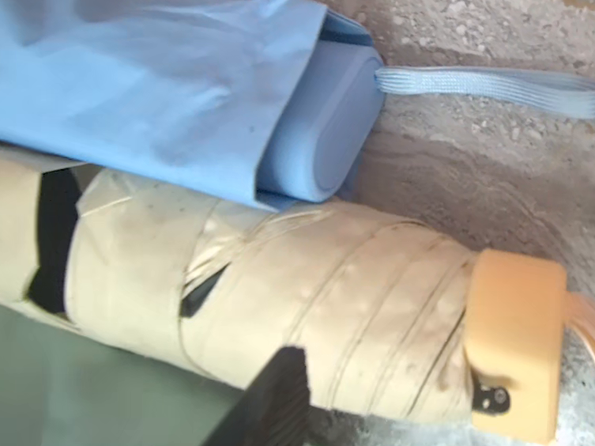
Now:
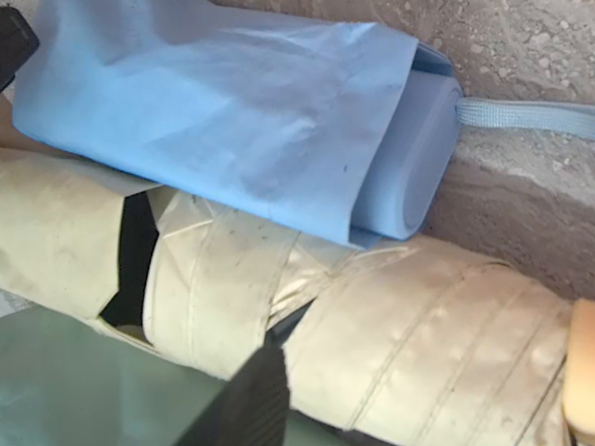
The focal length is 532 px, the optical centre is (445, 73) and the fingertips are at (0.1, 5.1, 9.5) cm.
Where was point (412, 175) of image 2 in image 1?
[322, 137]
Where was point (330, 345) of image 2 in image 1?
[243, 307]
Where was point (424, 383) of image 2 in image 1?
[332, 337]
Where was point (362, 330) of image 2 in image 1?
[273, 291]
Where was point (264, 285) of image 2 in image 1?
[180, 254]
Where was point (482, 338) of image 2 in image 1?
[389, 290]
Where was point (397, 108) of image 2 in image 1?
[305, 72]
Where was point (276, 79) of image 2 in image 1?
[192, 51]
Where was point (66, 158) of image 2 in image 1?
out of view
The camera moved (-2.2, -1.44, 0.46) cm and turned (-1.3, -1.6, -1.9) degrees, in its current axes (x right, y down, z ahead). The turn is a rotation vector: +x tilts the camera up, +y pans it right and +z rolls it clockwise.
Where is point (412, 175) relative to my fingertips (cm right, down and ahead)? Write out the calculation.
Match in image 1: (322, 137)
Lens distortion: small
With the camera's turn undone = (322, 137) rotated by (1.3, 1.6, 1.9) degrees = (336, 121)
Shift in x = 336 - 412 = -76 px
Pixels from centre = 336 - 445 = -109 px
Depth = (focal length * move right - pixels from centre * move ahead) / shift = (532 * (-2.2) - (-109) * 0.46) / (-76) = (-1170.4 - (-50.14)) / (-76) = -1120.26 / (-76) = 14.7 cm
Right of the camera ≈ -0.9 cm
Down from the camera ≈ 2.6 cm
Offset = (right, down, depth) - fingertips = (-0.9, 2.6, 14.7) - (0.1, 5.1, 9.5) = (-1.0, -2.5, 5.2) cm
If I closed now, would that point be between the fingertips? no
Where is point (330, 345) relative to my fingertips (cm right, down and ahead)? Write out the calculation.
Match in image 1: (243, 307)
Lens distortion: small
With the camera's turn undone = (243, 307) rotated by (1.3, 1.6, 1.9) degrees = (254, 284)
Shift in x = 254 - 330 = -76 px
Pixels from centre = 254 - 445 = -191 px
Depth = (focal length * move right - pixels from centre * move ahead) / shift = (532 * (-2.2) - (-191) * 0.46) / (-76) = (-1170.4 - (-87.86)) / (-76) = -1082.54 / (-76) = 14.2 cm
Right of the camera ≈ -3.1 cm
Down from the camera ≈ 6.8 cm
Offset = (right, down, depth) - fingertips = (-3.1, 6.8, 14.2) - (0.1, 5.1, 9.5) = (-3.2, 1.7, 4.7) cm
If I closed now, would that point be between the fingertips? no
